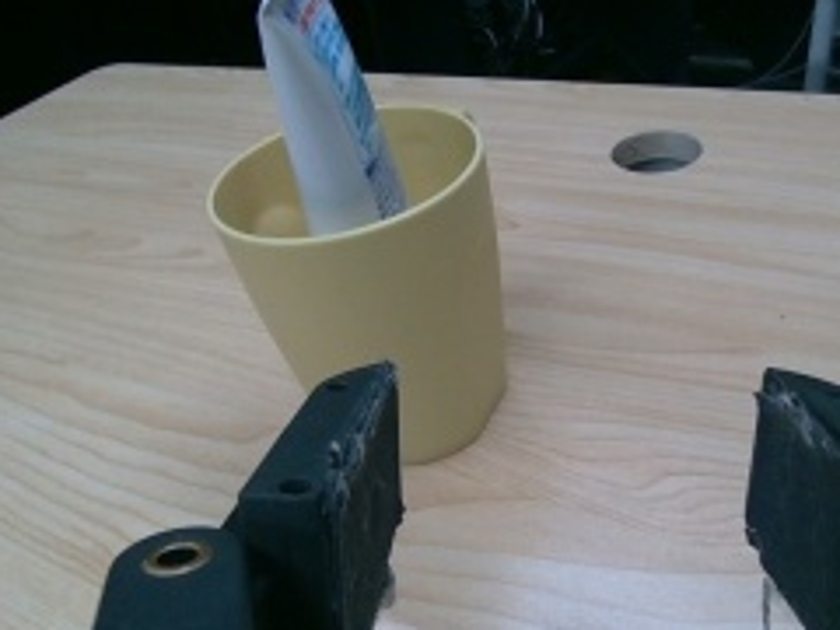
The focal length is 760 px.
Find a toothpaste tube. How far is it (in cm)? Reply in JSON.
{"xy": [351, 194], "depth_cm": 20.6}
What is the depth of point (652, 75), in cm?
174.1
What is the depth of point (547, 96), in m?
0.499
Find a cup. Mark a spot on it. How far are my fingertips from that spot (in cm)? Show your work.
Where the fingertips would meet: at (573, 442), depth: about 11.2 cm
Cup: at (376, 292), depth: about 21.6 cm
Forward = object depth - fingertip depth = 21.6 - 11.2 = 10.4 cm
Right of the fingertips: about -4.8 cm
Down from the fingertips: about -3.7 cm
Straight-line distance = sqrt(forward^2 + right^2 + down^2) = sqrt(10.4^2 + (-4.8)^2 + (-3.7)^2) = 12.0 cm
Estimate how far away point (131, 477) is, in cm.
29.5
